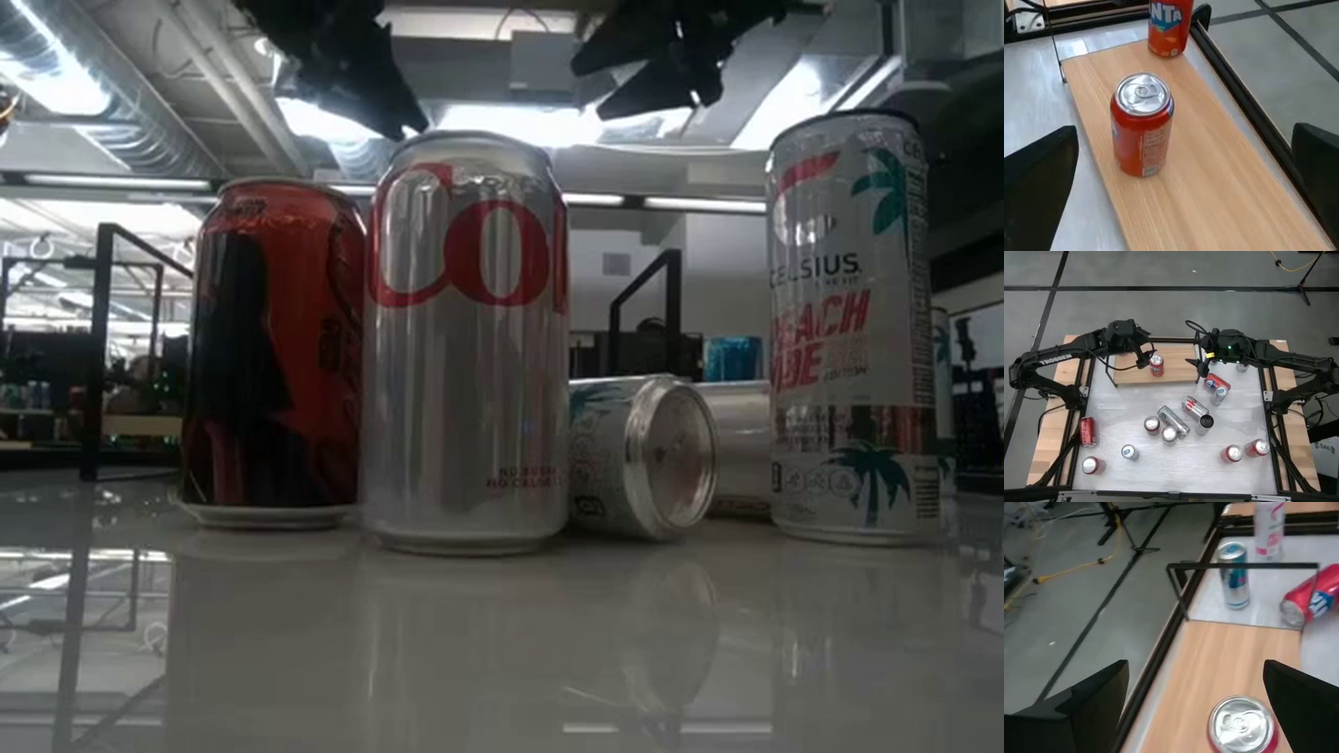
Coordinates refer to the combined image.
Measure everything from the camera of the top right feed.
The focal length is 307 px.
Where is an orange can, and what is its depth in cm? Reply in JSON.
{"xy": [1171, 15], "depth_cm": 44.1}
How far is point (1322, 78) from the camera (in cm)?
175.0
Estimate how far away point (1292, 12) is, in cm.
218.1
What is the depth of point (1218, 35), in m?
1.956
